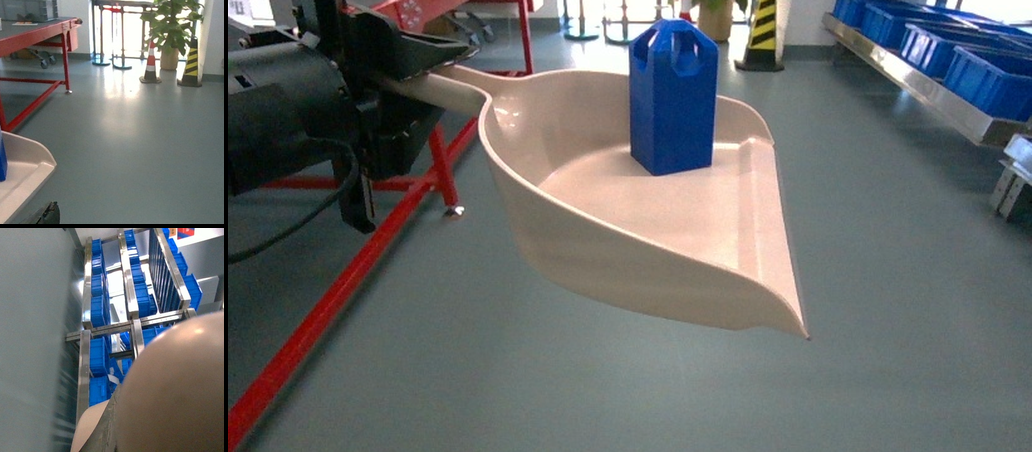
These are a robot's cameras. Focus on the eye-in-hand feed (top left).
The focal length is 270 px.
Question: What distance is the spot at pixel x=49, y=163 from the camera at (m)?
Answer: 0.354 m

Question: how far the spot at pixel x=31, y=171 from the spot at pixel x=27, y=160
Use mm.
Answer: 21 mm

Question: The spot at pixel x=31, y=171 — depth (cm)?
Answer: 34.0 cm

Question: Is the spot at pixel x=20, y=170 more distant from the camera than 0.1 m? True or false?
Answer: true

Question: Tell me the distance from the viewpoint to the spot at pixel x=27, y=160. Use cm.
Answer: 35.5 cm

